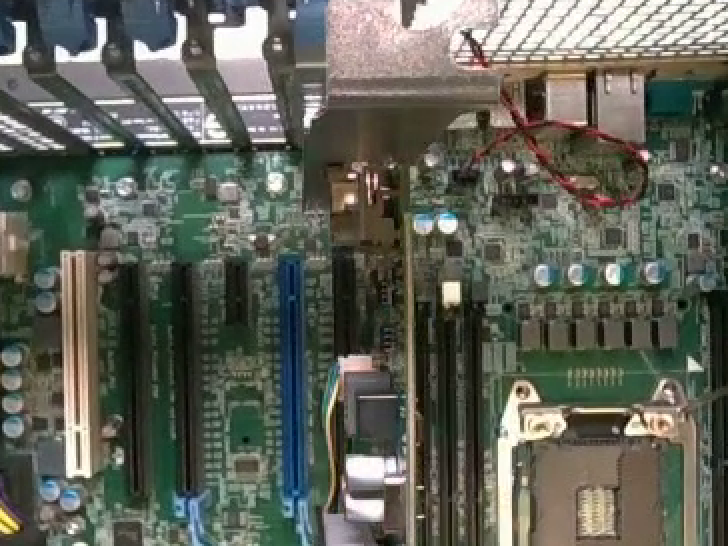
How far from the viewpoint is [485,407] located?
308mm

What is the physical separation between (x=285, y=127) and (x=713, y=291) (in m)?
0.174

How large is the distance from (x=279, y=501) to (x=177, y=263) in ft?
0.331

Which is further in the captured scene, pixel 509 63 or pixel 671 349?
pixel 671 349

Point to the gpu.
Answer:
(361, 455)

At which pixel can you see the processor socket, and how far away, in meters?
[597,503], 0.307 meters

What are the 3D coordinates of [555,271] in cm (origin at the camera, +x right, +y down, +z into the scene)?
(7.2, 0.0, 30.6)

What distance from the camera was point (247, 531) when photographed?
11.90 inches

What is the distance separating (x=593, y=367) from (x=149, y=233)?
0.180 meters

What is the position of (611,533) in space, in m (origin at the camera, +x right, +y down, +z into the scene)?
(0.095, 0.100, 0.308)

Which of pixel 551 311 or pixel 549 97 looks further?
pixel 551 311

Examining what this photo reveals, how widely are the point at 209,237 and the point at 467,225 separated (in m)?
0.100

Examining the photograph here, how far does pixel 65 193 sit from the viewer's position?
303mm

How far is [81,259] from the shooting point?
0.947 ft

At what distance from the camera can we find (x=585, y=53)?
0.270m

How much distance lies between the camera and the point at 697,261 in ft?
1.022

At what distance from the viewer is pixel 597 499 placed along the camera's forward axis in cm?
30.7

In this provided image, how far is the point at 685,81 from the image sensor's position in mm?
304
